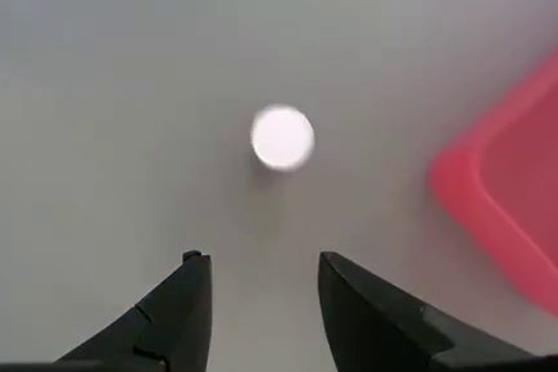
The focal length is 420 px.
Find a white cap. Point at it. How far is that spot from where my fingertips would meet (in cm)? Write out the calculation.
Where the fingertips would meet: pixel (276, 279), depth ≈ 10.9 cm
White cap: pixel (284, 137), depth ≈ 18.2 cm
Ahead = object depth - fingertip depth = 18.2 - 10.9 = 7.3 cm
Right of the fingertips ≈ 1.0 cm
Down from the fingertips ≈ -4.9 cm
Total distance = √(ahead² + right² + down²) = √(7.3² + 1.0² + (-4.9)²) = 8.8 cm
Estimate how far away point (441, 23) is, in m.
0.24
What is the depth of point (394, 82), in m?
0.24
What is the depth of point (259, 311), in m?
0.24
